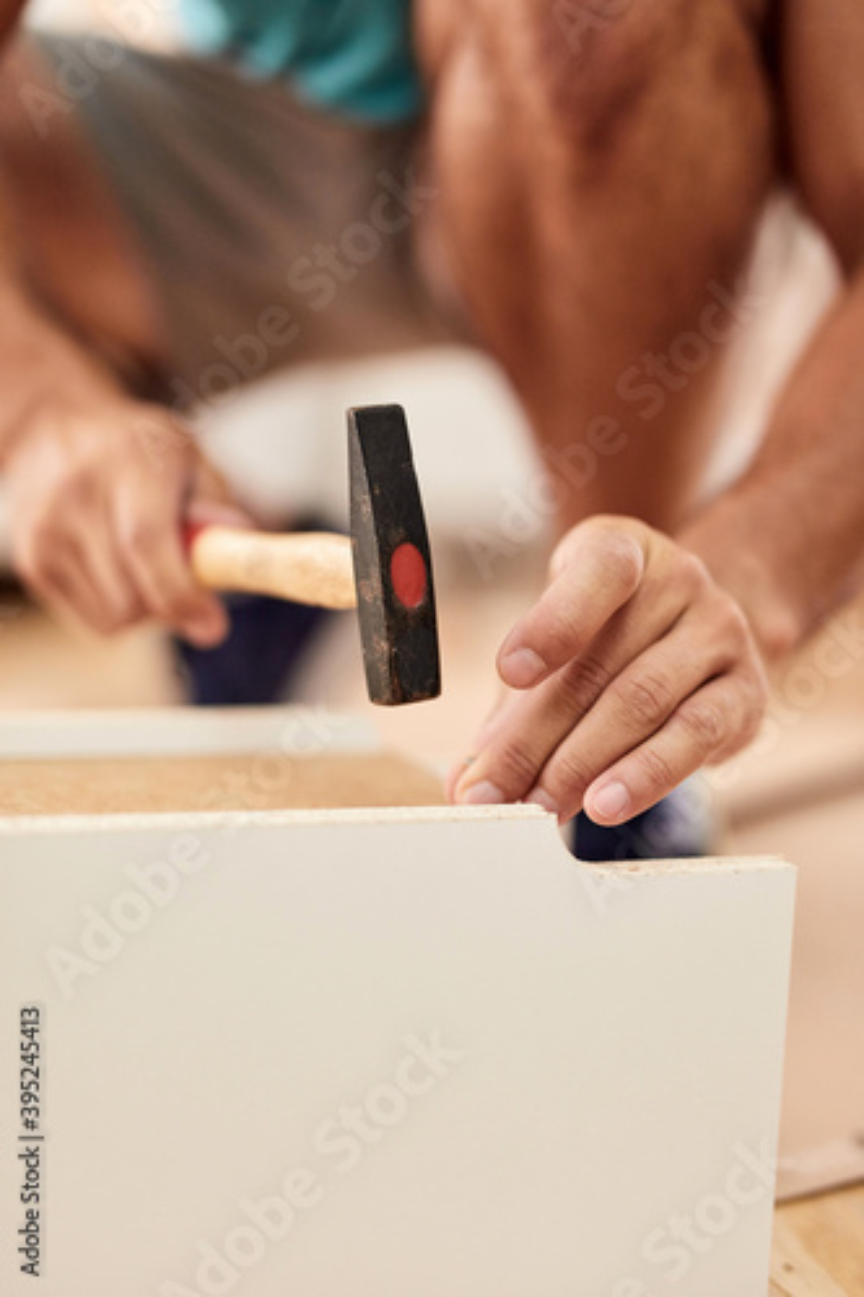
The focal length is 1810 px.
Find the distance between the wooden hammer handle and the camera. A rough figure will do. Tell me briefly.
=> 72 cm from the camera.
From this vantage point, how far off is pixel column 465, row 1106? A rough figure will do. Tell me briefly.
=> About 57 cm.
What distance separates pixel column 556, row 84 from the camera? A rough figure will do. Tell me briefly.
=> Its depth is about 91 cm.
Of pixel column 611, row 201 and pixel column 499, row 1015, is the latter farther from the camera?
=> no
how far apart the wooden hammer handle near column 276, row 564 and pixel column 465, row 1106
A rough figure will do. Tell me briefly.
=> Just about 24 cm.
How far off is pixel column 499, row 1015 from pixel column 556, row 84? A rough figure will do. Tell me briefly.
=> Approximately 52 cm.
